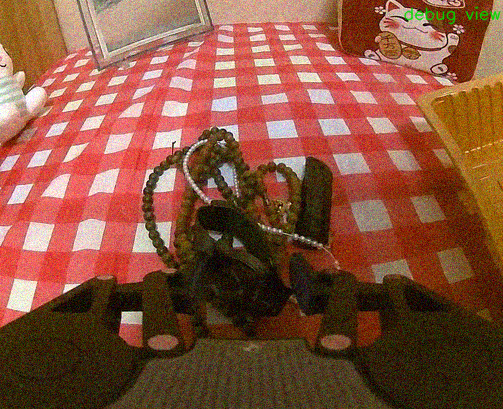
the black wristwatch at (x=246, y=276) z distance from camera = 14.3 cm
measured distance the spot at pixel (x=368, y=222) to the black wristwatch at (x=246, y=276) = 11.2 cm
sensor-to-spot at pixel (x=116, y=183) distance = 23.6 cm
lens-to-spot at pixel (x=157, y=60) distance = 41.2 cm
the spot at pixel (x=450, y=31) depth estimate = 30.1 cm
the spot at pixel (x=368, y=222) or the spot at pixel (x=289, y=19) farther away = The spot at pixel (x=289, y=19)
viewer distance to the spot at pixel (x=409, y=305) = 7.9 cm
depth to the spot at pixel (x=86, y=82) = 38.3 cm
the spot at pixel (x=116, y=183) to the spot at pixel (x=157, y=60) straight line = 27.7 cm
